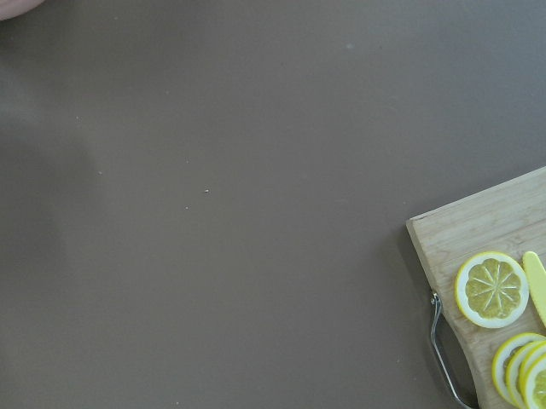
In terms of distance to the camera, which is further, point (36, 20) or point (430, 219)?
point (36, 20)

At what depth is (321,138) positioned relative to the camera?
0.34 metres

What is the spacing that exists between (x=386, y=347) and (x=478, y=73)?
251 millimetres

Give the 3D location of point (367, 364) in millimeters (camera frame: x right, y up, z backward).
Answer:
(77, -130, -325)

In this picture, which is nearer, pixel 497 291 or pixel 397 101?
pixel 497 291

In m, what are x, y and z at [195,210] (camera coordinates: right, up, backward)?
(-0.065, -0.003, -0.333)

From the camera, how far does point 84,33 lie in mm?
344

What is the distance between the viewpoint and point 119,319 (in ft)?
1.06

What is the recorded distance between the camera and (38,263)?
0.33 metres

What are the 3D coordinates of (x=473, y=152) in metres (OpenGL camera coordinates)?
(0.173, 0.046, -0.343)

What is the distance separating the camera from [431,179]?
340 millimetres

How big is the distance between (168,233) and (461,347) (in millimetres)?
260

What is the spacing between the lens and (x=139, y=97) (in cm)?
34.1

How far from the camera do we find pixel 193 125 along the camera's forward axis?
34.0cm

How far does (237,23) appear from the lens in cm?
34.8

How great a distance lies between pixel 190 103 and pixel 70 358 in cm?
23.3

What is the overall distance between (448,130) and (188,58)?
9.22 inches

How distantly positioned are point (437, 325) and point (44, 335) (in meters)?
0.32

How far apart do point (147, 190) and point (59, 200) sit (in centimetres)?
7.3

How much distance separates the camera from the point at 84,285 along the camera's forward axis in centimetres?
32.5
